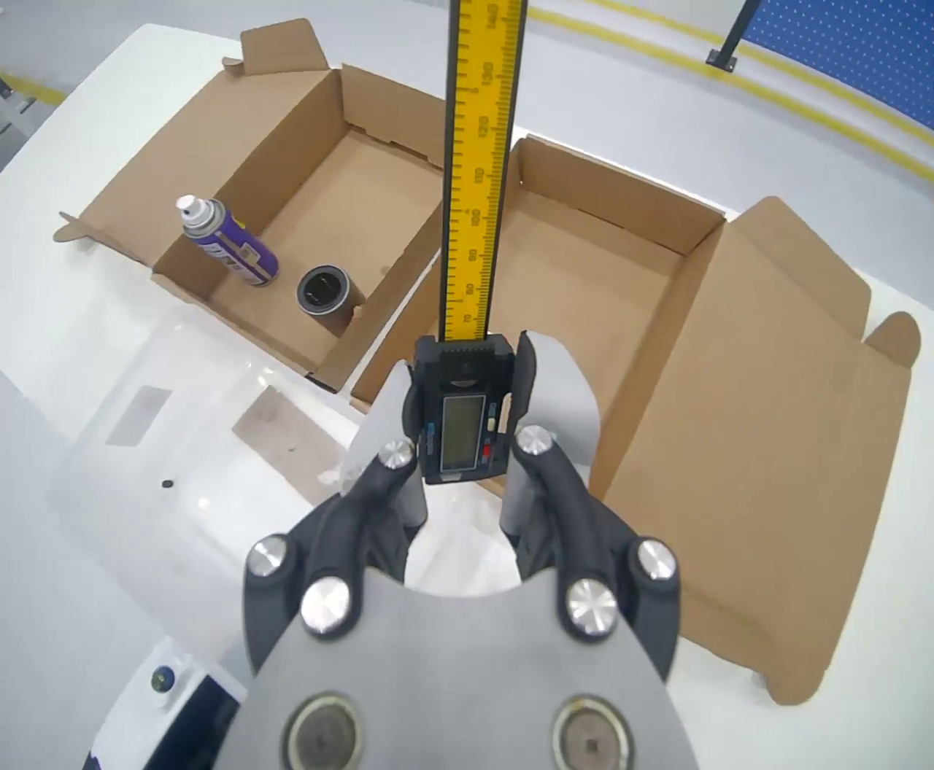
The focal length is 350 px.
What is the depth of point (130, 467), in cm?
33.8
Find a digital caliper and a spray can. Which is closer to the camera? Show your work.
Digital caliper: pixel (472, 182), depth ~ 8.8 cm
Spray can: pixel (229, 244), depth ~ 32.2 cm
Compare the depths: 8.8 < 32.2
Closer to the camera: digital caliper
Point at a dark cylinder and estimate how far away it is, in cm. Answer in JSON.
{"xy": [325, 290], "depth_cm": 32.6}
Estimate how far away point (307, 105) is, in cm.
38.7
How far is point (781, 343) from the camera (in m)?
0.303
